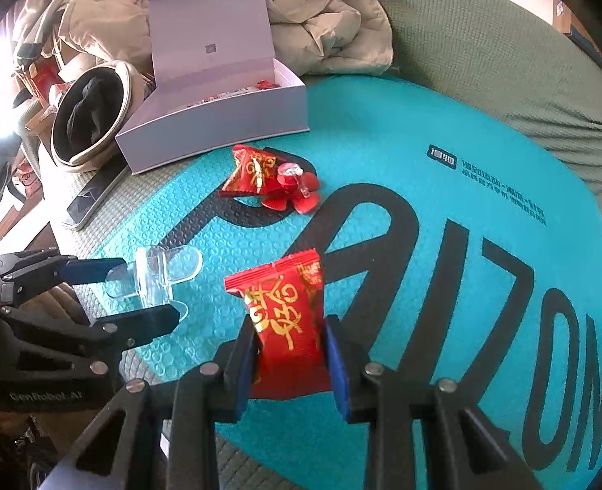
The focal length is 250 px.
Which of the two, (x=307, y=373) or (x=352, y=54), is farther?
(x=352, y=54)

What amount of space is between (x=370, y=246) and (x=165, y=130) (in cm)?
23.1

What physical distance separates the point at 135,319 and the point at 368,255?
14.9cm

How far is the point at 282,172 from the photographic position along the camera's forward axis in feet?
0.606

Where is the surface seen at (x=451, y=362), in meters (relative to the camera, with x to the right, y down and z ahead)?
(0.097, 0.073, 0.124)

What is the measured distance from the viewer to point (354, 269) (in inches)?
6.50

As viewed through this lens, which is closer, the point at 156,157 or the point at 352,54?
the point at 156,157

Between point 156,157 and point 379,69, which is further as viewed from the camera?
point 379,69

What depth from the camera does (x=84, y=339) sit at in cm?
6.5

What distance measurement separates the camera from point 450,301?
0.148m

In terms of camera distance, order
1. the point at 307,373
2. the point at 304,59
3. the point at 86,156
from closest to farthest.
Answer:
the point at 307,373, the point at 86,156, the point at 304,59

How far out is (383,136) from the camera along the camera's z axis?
265mm

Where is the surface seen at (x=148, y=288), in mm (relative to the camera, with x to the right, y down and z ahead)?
(-90, 25, 125)

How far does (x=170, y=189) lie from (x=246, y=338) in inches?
7.29

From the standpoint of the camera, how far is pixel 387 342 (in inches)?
5.33

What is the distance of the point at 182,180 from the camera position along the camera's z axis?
222 millimetres

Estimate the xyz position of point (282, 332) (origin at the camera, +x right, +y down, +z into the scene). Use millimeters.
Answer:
(-8, 36, 99)

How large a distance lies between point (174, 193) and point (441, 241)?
24.0cm

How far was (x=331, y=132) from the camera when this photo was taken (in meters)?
0.267

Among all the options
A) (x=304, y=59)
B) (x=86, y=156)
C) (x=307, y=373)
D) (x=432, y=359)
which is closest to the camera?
(x=307, y=373)

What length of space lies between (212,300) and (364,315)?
9.7cm

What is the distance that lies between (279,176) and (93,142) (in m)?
0.308

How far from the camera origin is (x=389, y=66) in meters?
0.391
